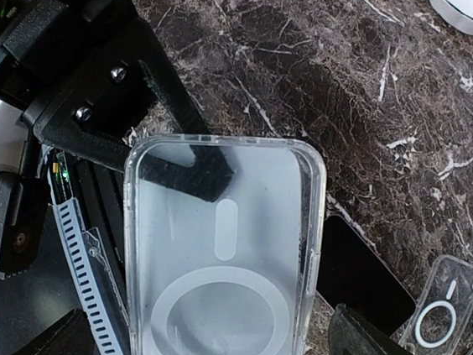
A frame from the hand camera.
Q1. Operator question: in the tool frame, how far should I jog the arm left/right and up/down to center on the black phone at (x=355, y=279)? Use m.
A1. 0.15 m to the right and 0.11 m down

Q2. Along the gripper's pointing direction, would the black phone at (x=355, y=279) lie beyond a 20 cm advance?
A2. Nope

